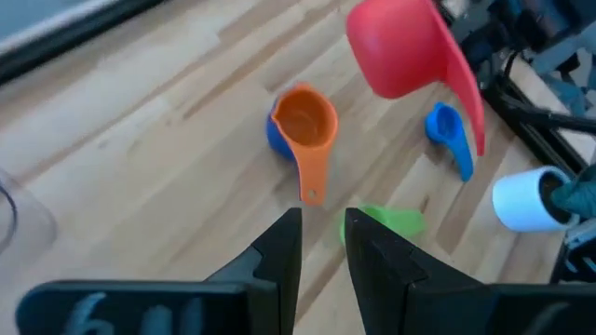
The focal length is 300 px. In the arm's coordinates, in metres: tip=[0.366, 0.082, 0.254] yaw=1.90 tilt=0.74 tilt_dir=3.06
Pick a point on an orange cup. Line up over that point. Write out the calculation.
Orange cup: at (302, 122)
Going straight down, the gripper lands at: (231, 256)
Gap right in the image ≈ 0.080 m
Gap up in the image ≈ 0.173 m
Image right, in the arm's axes = (cos(yaw), sin(yaw)) = (cos(1.90), sin(1.90)) = (-0.323, 0.946)
Image up, in the arm's axes = (-sin(yaw), cos(yaw)) = (-0.946, -0.323)
Move = gap right × image right + gap up × image up = 0.080 × (-0.323, 0.946) + 0.173 × (-0.946, -0.323) = (-0.189, 0.020) m
Target = tip + move = (0.366, 0.082) + (-0.189, 0.020) = (0.177, 0.102) m
Length of the move = √((-0.189)² + 0.020²) = 0.190 m
Lined up to begin with (within 0.02 m)? 0.190 ≥ 0.02, so no
